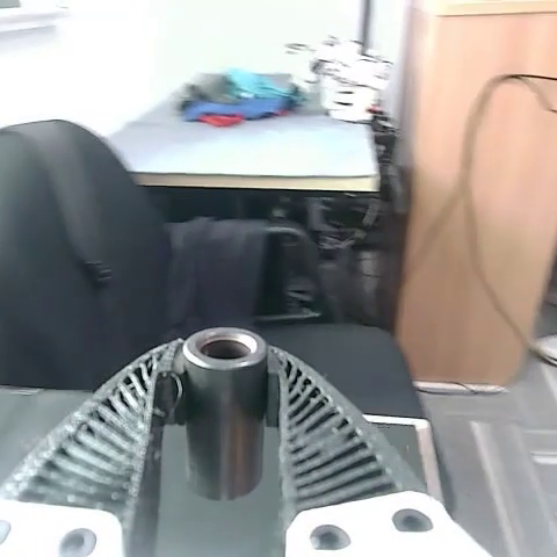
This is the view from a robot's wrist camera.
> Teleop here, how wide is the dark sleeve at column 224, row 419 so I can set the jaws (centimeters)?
1.9
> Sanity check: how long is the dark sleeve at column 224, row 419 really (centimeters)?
4.2
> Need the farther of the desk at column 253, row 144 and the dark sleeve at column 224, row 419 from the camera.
desk
